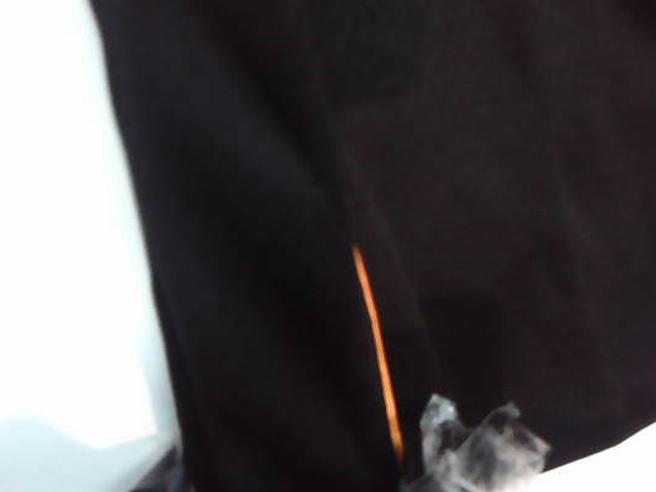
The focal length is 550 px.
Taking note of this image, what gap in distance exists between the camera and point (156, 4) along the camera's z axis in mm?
96

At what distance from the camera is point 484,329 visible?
0.126m

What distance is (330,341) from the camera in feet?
0.361

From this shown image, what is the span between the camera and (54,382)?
10.0 centimetres

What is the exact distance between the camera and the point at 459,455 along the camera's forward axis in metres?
0.124

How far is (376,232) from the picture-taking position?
4.46 inches

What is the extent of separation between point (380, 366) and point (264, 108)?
5.6 centimetres

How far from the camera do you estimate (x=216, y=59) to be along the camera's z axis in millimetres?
100

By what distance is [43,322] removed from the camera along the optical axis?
98mm

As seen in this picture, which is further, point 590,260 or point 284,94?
point 590,260

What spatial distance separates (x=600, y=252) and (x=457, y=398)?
0.164ft

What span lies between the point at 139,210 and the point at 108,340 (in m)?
0.024

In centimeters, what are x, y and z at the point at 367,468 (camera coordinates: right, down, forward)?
(0.8, 4.6, 11.5)

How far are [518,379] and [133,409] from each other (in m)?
0.084

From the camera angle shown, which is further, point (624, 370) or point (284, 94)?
point (624, 370)

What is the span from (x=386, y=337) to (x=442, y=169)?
38 millimetres

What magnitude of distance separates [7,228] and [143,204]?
0.070ft

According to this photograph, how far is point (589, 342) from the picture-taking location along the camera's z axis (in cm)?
13.1

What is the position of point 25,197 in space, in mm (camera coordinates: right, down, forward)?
(-50, -8, 94)

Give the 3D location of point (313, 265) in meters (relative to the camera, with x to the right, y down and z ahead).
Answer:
(-0.003, 0.004, 0.106)
